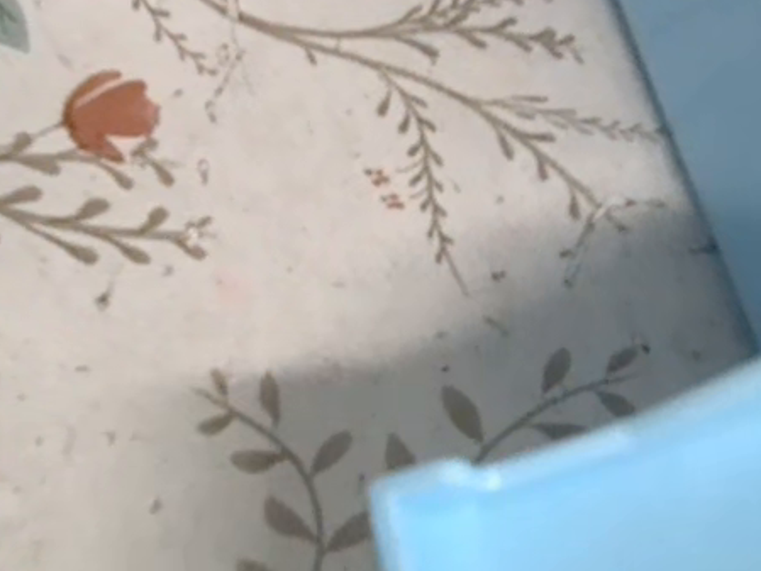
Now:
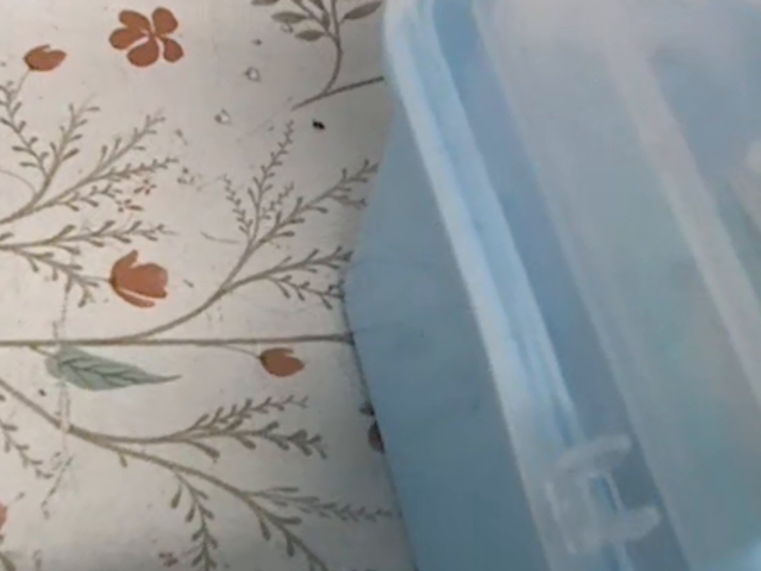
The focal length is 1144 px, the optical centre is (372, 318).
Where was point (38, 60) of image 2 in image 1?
out of view
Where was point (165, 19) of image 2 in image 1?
out of view
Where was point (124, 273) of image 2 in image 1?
out of view
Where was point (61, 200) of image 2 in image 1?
out of view
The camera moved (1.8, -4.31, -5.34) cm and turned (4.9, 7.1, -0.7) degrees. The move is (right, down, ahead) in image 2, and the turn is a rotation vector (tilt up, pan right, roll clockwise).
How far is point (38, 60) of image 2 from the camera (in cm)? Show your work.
Match in image 1: out of view, so can't triangulate
Depth by eye ≈ 24.2 cm
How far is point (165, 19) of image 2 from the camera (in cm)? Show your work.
Match in image 1: out of view, so can't triangulate
Depth by eye ≈ 25.7 cm
